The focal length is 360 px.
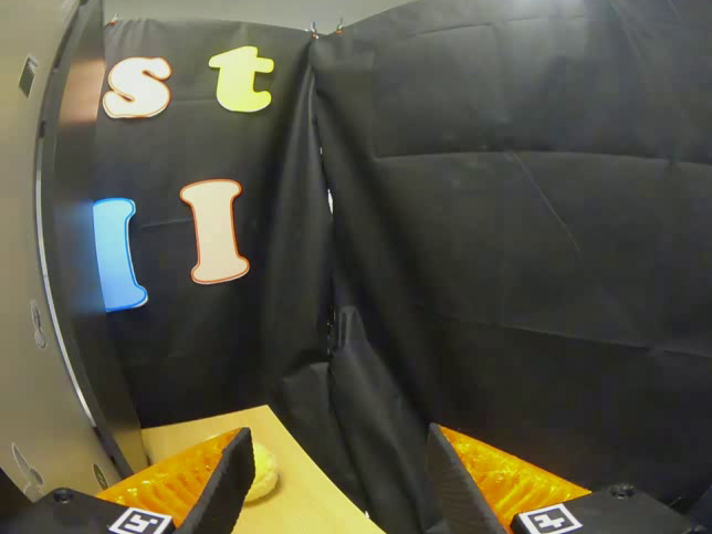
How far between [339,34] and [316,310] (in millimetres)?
910

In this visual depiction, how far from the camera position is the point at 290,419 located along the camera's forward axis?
955 mm

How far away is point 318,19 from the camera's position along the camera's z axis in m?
0.91

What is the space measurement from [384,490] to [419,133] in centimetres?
103.0

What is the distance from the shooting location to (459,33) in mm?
569

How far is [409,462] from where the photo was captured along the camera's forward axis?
759 millimetres

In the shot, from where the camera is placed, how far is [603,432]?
0.45m

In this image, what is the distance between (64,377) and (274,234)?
71.1cm

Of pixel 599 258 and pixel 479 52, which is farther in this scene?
pixel 479 52

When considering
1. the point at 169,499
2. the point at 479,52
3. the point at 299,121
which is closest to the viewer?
the point at 169,499

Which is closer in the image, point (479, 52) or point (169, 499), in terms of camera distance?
point (169, 499)

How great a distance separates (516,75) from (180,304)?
0.94 meters

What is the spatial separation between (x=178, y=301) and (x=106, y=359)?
1.320ft

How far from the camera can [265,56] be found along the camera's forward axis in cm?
84.7

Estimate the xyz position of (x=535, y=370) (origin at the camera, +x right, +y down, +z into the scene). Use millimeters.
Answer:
(325, 205, 549)

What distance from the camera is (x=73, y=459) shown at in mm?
197

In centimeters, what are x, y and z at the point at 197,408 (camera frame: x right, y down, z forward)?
(-43.8, 44.1, 83.2)

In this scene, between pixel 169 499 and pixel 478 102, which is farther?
pixel 478 102

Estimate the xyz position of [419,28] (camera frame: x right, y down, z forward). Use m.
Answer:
(0.154, -0.630, 0.632)

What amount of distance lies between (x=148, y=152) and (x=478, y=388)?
3.139ft

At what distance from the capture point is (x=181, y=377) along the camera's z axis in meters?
0.81

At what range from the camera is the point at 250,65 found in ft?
2.71

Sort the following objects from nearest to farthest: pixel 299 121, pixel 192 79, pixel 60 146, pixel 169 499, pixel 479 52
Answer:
pixel 169 499 → pixel 60 146 → pixel 479 52 → pixel 192 79 → pixel 299 121
